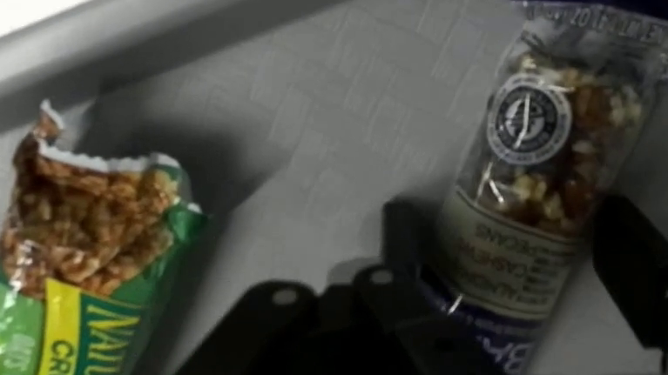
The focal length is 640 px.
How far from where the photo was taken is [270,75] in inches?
6.25

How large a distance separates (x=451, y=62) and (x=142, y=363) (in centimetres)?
12.5

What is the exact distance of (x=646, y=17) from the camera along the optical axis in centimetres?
13.9

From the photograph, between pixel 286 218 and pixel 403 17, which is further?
pixel 286 218

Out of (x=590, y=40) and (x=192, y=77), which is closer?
(x=590, y=40)

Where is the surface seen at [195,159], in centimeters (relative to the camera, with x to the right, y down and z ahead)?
(-3.6, -0.7, 16.9)

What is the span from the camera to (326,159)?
166mm

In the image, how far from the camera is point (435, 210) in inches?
6.61

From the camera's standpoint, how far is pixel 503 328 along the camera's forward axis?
157 mm

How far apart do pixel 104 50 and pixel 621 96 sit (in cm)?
11.6

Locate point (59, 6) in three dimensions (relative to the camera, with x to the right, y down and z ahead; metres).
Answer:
(-0.067, -0.044, 0.161)

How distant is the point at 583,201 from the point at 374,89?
0.189 feet

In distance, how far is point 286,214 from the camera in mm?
173

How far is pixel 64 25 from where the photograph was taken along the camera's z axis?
0.14 m

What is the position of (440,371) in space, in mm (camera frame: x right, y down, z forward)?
(15, 26, 89)

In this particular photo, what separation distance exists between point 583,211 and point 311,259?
7.3 cm

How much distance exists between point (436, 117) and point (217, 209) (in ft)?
0.21

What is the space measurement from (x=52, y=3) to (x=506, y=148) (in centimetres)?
11.5

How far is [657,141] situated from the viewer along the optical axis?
155 mm

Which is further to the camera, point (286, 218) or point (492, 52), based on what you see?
point (286, 218)

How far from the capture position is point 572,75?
13.8 centimetres
